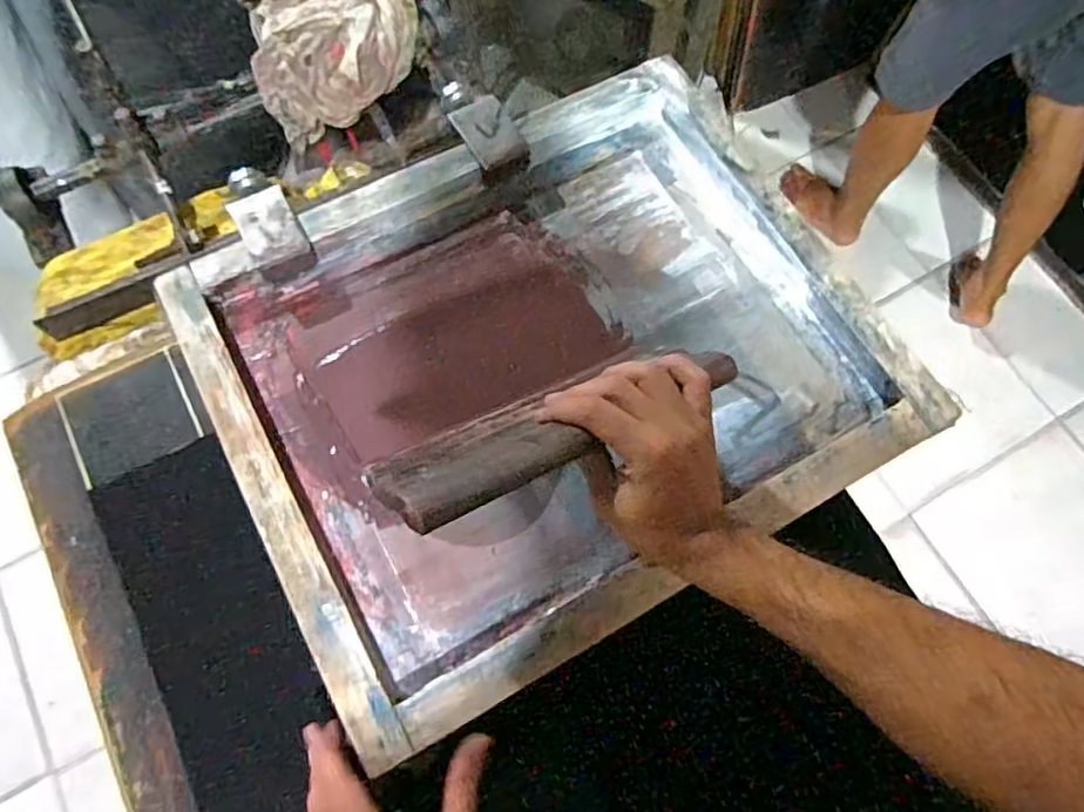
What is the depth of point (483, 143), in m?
0.668
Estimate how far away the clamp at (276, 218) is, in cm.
65.0
